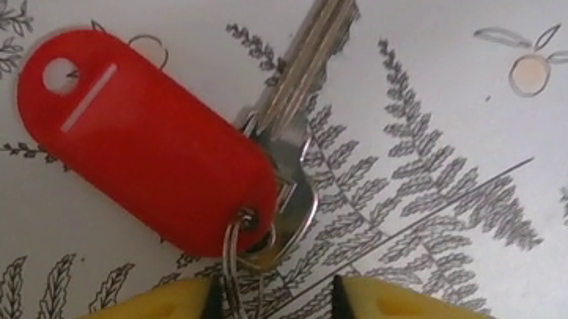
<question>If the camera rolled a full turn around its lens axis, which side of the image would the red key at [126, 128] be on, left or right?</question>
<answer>Left</answer>
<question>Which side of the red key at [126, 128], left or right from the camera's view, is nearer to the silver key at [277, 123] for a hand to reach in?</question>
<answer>Right</answer>
